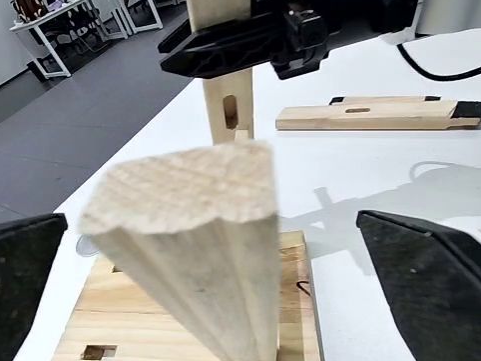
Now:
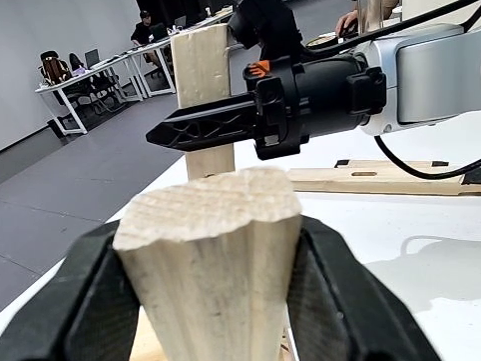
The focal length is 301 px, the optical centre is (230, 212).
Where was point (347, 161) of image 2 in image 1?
[342, 98]
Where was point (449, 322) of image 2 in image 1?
hidden
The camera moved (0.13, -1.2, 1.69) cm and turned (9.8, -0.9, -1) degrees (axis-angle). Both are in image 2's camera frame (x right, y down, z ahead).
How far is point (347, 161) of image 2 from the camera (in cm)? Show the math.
Same point in image 1: (342, 98)
Lens distortion: small
Corrected for the turn = (342, 98) rotated by (-9.8, 0.9, 1) degrees = (343, 155)
Disparity in y = 155 - 161 = -6 px, too small to triangulate
Estimated depth ≈ 46.7 cm
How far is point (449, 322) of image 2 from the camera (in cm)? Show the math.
Same point in image 1: hidden, so can't triangulate
Estimated depth ≈ 24.4 cm
